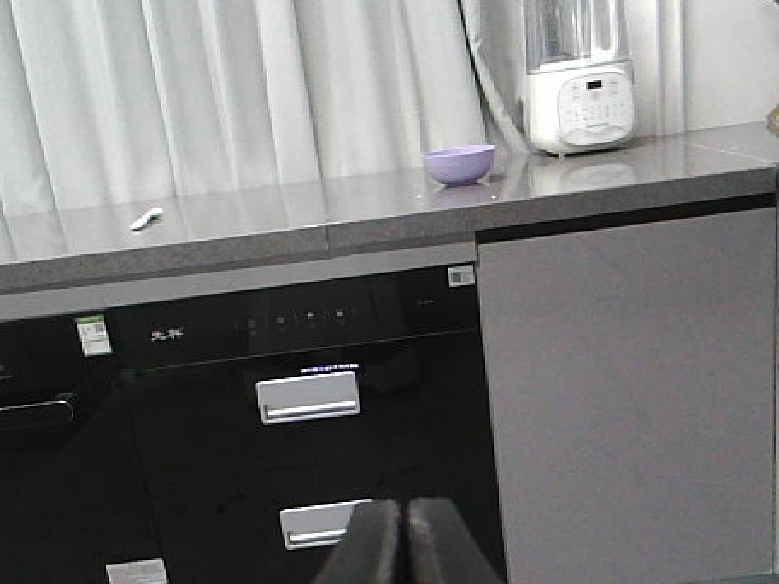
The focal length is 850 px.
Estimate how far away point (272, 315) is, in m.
1.355
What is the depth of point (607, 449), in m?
1.439
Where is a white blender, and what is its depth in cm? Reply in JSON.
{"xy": [579, 111], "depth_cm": 166.3}
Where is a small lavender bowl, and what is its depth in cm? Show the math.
Location: (453, 164)
Endpoints: (426, 165), (491, 165)
Span in pixels = 491 - 426 = 65 px
Real span ~ 11.3 cm
Distance = focal length * real span / span in pixels = 850 * 11.3 / 65 = 147.8 cm
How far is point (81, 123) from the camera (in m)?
1.878
